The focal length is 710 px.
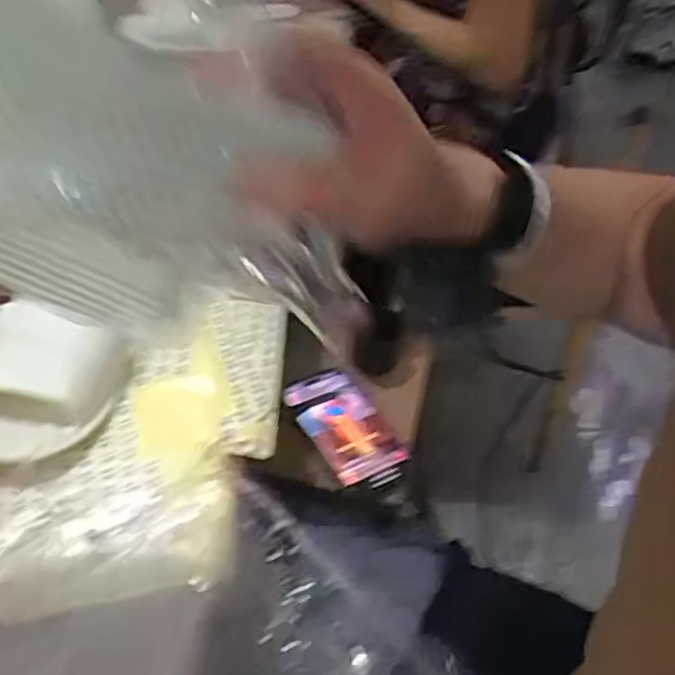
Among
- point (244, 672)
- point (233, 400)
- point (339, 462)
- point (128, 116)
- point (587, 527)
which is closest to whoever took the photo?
point (128, 116)

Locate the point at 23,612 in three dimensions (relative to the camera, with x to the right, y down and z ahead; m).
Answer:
(-0.178, 0.156, 0.404)

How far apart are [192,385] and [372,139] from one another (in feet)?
1.061

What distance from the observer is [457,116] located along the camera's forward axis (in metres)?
1.028

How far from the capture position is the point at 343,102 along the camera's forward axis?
0.264 meters

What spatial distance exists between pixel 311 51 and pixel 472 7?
83.5cm

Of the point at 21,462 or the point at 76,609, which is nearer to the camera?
the point at 76,609

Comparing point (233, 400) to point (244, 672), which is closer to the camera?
point (244, 672)

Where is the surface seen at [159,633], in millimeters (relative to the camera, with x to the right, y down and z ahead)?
(-102, 170, 408)

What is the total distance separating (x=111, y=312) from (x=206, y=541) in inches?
6.54

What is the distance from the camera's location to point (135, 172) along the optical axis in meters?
0.260

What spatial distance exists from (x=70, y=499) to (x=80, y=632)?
90 mm

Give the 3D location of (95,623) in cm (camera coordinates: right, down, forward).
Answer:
(-13.9, 16.5, 41.1)

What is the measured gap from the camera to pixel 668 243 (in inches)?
14.86

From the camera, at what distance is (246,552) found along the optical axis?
440 millimetres

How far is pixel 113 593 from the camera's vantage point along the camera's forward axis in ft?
1.388

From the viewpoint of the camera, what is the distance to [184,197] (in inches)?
10.76

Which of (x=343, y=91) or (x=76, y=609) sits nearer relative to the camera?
(x=343, y=91)

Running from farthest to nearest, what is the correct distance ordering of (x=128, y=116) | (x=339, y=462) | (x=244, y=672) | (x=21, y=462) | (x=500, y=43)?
(x=500, y=43), (x=339, y=462), (x=21, y=462), (x=244, y=672), (x=128, y=116)

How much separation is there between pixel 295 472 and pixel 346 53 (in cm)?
51.4

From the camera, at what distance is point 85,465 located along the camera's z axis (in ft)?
1.597

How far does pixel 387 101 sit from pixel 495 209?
10.9cm

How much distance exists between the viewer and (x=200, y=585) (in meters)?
0.428
